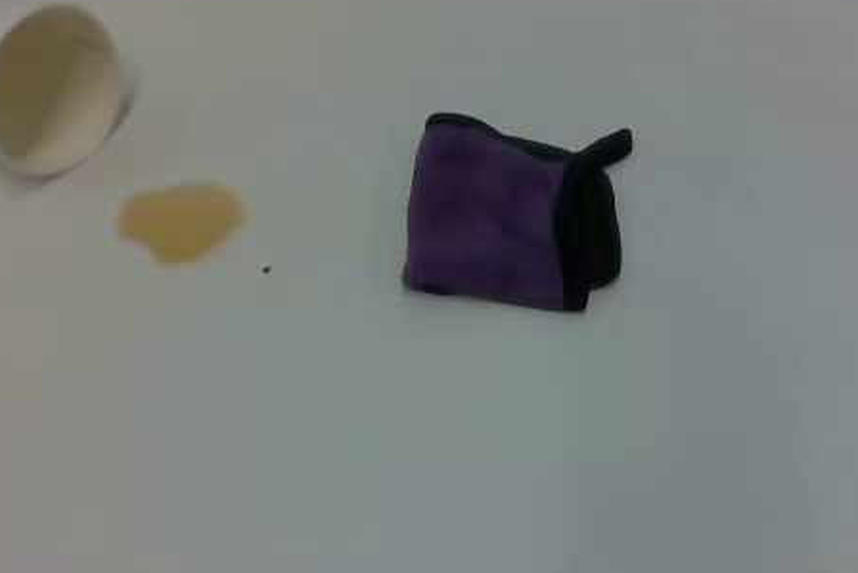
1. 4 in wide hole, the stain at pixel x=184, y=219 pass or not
Yes
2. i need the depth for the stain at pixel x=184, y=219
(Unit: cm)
61.6 cm or so.
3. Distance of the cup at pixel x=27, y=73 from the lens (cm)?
Around 61.6 cm.
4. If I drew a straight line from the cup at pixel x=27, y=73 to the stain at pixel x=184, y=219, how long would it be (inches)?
approx 4.4 in
